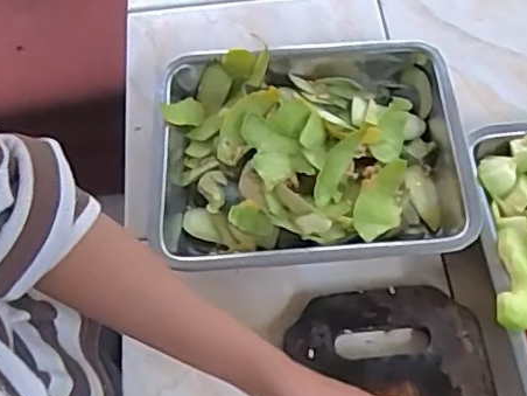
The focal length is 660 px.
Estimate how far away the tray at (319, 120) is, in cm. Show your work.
Edges: (161, 158), (470, 158)
True span ≈ 30.8 cm
Span in pixels = 470 - 161 = 309 px
Distance = focal length × true span / span in pixels = 660 × 30.8 / 309 = 65.8 cm
